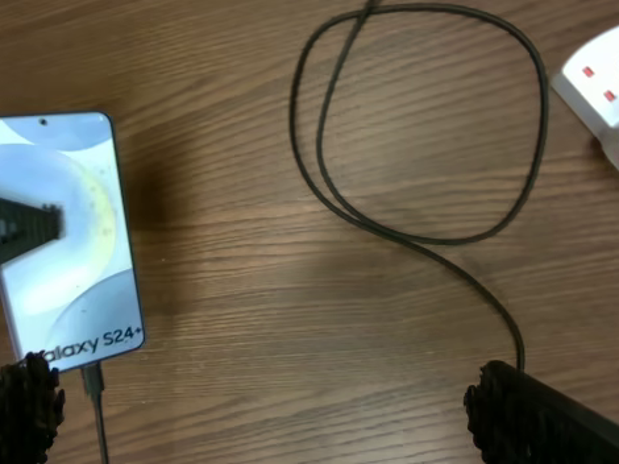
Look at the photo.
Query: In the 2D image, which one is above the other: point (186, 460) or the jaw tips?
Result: The jaw tips.
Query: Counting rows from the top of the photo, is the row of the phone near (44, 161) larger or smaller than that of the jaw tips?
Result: Smaller.
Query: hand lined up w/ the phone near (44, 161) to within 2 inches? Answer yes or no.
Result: No.
